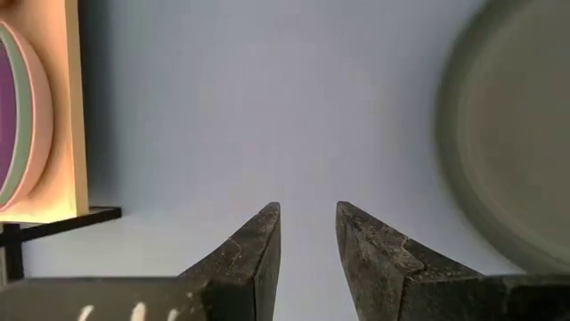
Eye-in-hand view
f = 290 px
line length the surface at (544, 174) to the surface at (404, 298) (m):
0.166
distance from camera to the surface at (479, 306) (m):
0.040
camera depth of the surface at (88, 107) (m):
0.323
